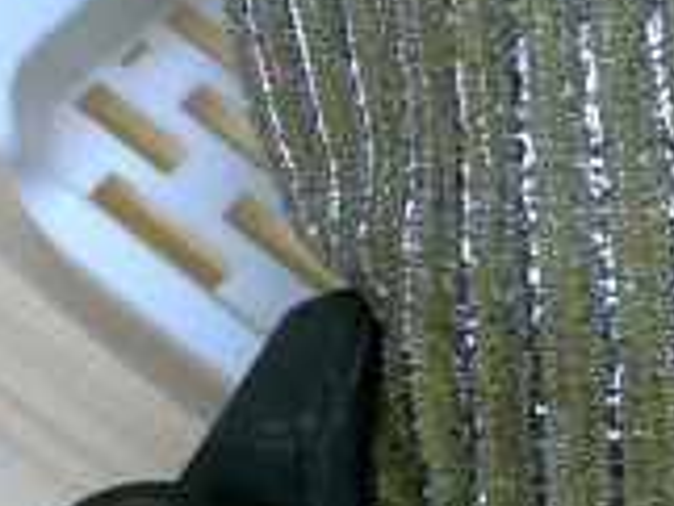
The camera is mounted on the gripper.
Find the distance between the white rack seen at (69, 73) and the camera. Answer in a sentence.
=> The white rack seen at (69, 73) sits 0.13 m from the camera.
Not the pixel distance, the real one: how far is the point at (215, 248) from the white rack seen at (69, 73)? Answer in a sentence.
=> The distance of the point at (215, 248) from the white rack seen at (69, 73) is about 0.03 m.
How far into the scene is the point at (671, 361), counting from the camera? Answer in a sentence.
=> The camera is separated from the point at (671, 361) by 0.07 m.
Along the viewing direction, how far away is the point at (316, 227)? Answer in a sentence.
=> The scene depth at the point at (316, 227) is 0.09 m.
Measure the straight-line distance from the point at (357, 395) to the point at (316, 227). Answer in a sentence.
=> The actual distance between the point at (357, 395) and the point at (316, 227) is close to 0.02 m.
Is the point at (546, 411) nearer to the camera than the point at (215, 248), or the other way round? Answer in a sentence.
=> Comparing how far the point at (215, 248) and the point at (546, 411) are from the camera, the nearer is the point at (546, 411).
How far back from the lens is the point at (219, 48)? Answer in a sentence.
=> Looking through the camera, the point at (219, 48) is about 0.14 m away.
Give me the depth of the point at (357, 395). Answer in a sentence.
=> Seen from the camera, the point at (357, 395) lies at a depth of 0.08 m.
